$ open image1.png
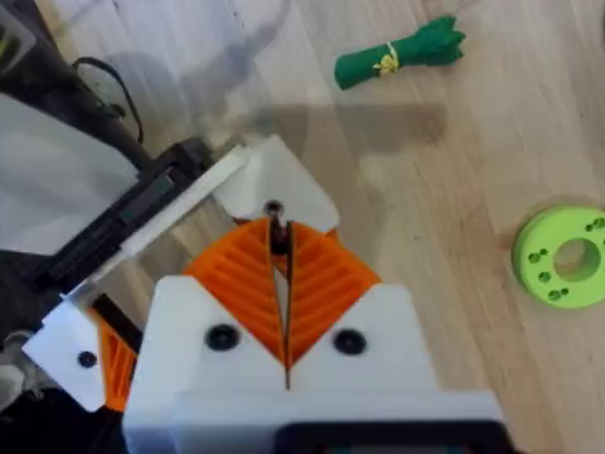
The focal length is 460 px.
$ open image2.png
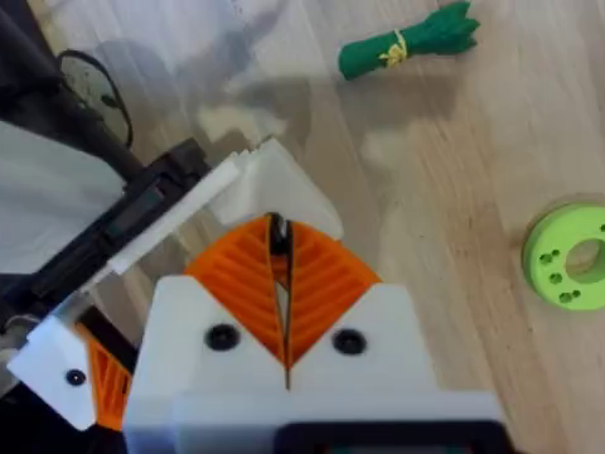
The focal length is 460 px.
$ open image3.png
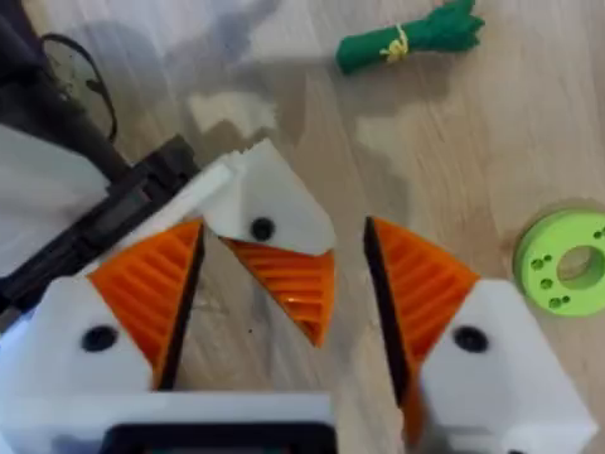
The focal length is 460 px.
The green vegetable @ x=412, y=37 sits 32.0 cm from the camera.
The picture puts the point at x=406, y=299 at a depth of 13.5 cm.
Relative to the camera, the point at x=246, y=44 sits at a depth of 33.9 cm.
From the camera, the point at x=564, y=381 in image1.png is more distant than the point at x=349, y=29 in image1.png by 7.2 cm.
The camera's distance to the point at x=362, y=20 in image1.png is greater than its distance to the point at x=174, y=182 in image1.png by 16.2 cm.
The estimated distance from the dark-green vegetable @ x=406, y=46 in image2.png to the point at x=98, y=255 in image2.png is 25.5 cm.
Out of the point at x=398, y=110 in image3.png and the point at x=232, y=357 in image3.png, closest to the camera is the point at x=398, y=110 in image3.png.
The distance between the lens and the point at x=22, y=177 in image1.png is 16.4 cm.
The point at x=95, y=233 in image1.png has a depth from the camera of 20.9 cm.
